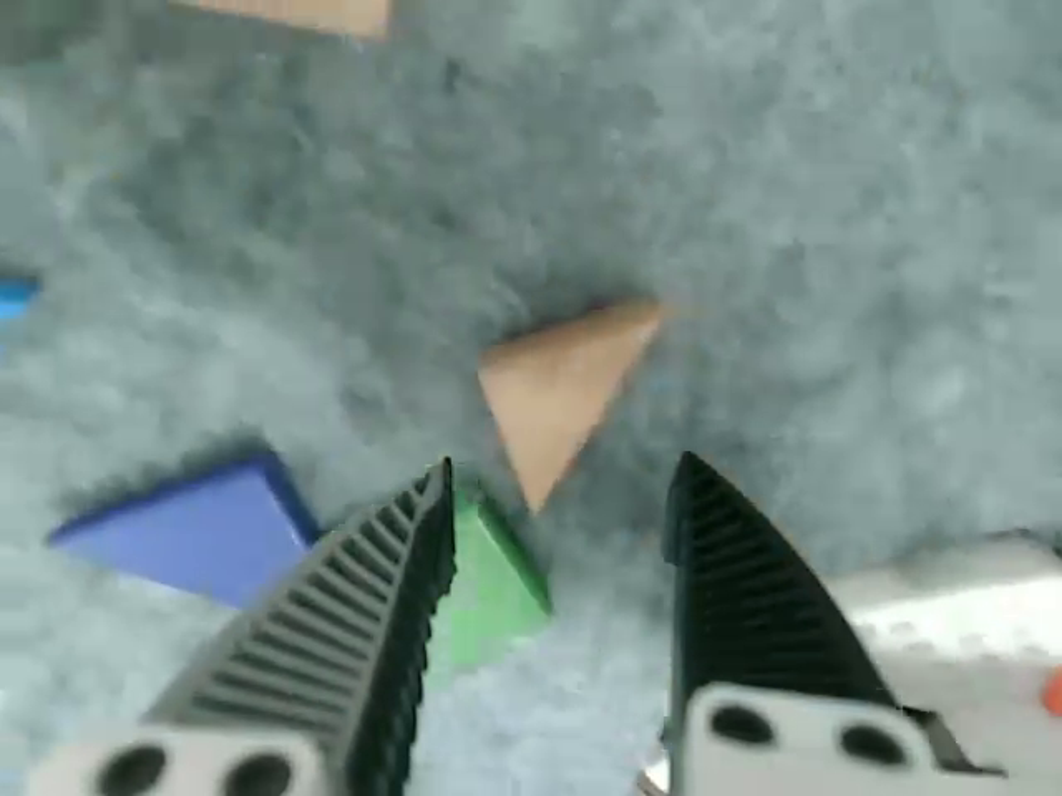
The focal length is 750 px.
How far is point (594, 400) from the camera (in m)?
0.132
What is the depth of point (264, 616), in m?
0.091
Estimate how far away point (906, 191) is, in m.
0.128
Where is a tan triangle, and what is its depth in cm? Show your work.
Position in the image: (556, 382)
Edges: (502, 343), (605, 413)
Apparent size = √((605 − 502)² + (413 − 343)²) = 125 px
Real size ≈ 2.2 cm
Depth = focal length × real size / apparent size = 750 × 2.2 / 125 = 13.2 cm
